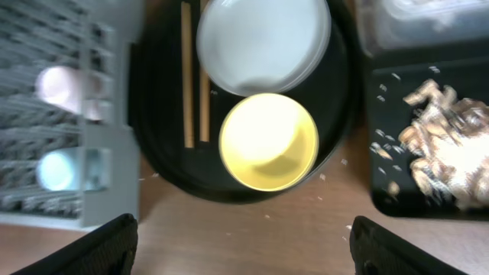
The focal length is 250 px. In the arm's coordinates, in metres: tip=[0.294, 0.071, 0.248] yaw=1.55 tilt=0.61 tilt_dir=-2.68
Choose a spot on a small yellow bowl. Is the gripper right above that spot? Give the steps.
Small yellow bowl: at (269, 138)
Going straight down, the gripper lands at: (297, 184)
Error right in the image ≈ -0.042 m
Error up in the image ≈ 0.058 m
Image right, in the arm's axes = (cos(yaw), sin(yaw)) = (cos(1.55), sin(1.55)) = (0.021, 1.000)
Image up, in the arm's axes = (-sin(yaw), cos(yaw)) = (-1.000, 0.021)
Move = error right × image right + error up × image up = -0.042 × (0.021, 1.000) + 0.058 × (-1.000, 0.021) = (-0.059, -0.041) m
Goal = tip + move = (0.294, 0.071) + (-0.059, -0.041) = (0.235, 0.030) m
Distance to move = √((-0.059)² + (-0.041)²) = 0.072 m
Lined up (within 0.02 m)? 0.072 ≥ 0.02, so no
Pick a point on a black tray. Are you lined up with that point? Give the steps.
Black tray: at (326, 94)
Going straight down, the gripper lands at: (297, 184)
Error right in the image ≈ 0.036 m
Error up in the image ≈ 0.116 m
Image right, in the arm's axes = (cos(yaw), sin(yaw)) = (cos(1.55), sin(1.55)) = (0.021, 1.000)
Image up, in the arm's axes = (-sin(yaw), cos(yaw)) = (-1.000, 0.021)
Move = error right × image right + error up × image up = 0.036 × (0.021, 1.000) + 0.116 × (-1.000, 0.021) = (-0.115, 0.038) m
Goal = tip + move = (0.294, 0.071) + (-0.115, 0.038) = (0.179, 0.109) m
Distance to move = √((-0.115)² + 0.038²) = 0.121 m
Lined up (within 0.02 m)? 0.121 ≥ 0.02, so no
